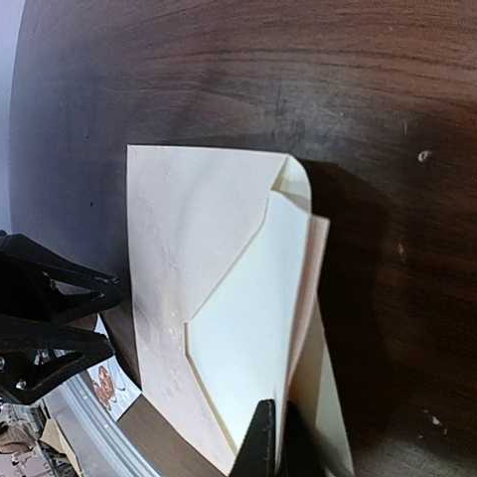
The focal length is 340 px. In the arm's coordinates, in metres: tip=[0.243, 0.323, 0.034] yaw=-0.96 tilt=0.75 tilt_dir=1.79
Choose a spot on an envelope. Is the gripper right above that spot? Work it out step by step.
Envelope: pixel (227, 238)
Spot straight below the gripper: (313, 387)
Error right in the image ≈ -0.036 m
Error up in the image ≈ 0.050 m
Image right, in the arm's axes = (cos(yaw), sin(yaw)) = (cos(-0.96), sin(-0.96)) = (0.574, -0.819)
Image up, in the arm's axes = (-sin(yaw), cos(yaw)) = (0.819, 0.574)
Move = error right × image right + error up × image up = -0.036 × (0.574, -0.819) + 0.050 × (0.819, 0.574) = (0.020, 0.058) m
New position = tip + move = (0.243, 0.323) + (0.020, 0.058) = (0.263, 0.381) m
Distance to move = √(0.020² + 0.058²) = 0.061 m
Lined up (within 0.02 m)? 0.061 ≥ 0.02, so no
